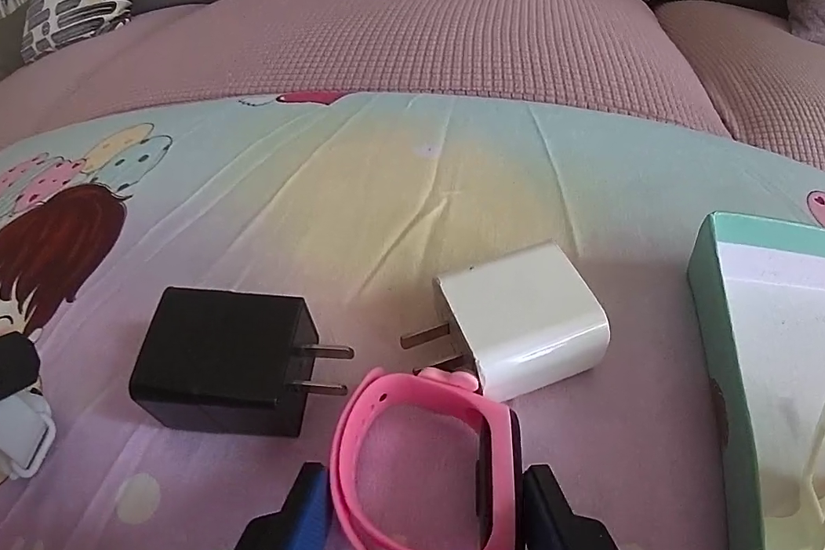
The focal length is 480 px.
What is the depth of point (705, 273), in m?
0.143
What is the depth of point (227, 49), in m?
0.380
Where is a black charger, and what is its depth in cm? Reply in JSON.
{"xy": [226, 358], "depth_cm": 13.2}
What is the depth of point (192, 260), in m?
0.191
